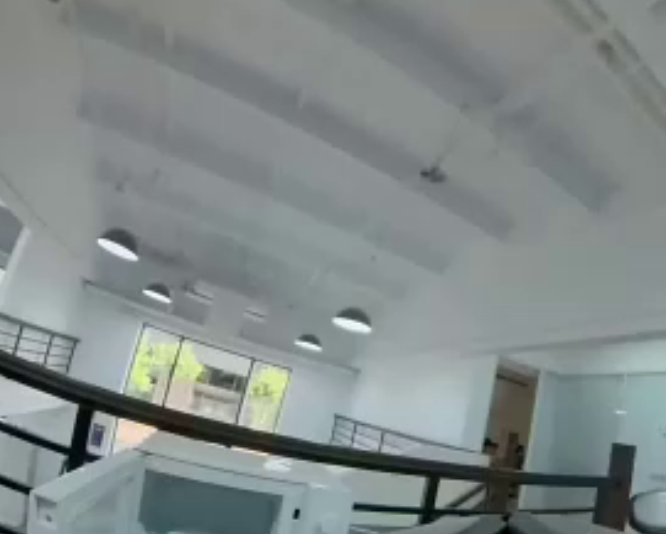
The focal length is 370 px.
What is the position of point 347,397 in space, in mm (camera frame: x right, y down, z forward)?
(187, 2576, 7438)

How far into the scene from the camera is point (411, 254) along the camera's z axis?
556.8 centimetres

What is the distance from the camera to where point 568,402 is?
444.4cm

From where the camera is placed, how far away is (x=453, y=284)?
17.168 ft

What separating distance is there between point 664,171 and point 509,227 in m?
2.164

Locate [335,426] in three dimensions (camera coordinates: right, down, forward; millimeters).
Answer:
(-99, 3003, 7010)

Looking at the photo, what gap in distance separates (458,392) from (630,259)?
3.038 metres

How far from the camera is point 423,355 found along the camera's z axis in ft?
18.070

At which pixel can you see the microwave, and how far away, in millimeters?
(190, 527), 840 millimeters

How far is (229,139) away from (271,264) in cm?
280.4

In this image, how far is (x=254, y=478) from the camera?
2.462 feet

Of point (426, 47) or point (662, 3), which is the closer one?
point (662, 3)

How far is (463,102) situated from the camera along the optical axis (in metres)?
2.856

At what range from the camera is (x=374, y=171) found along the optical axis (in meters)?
4.506

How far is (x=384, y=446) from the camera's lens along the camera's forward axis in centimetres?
570.4

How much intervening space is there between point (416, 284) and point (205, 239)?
152.47 inches

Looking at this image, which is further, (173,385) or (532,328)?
(173,385)
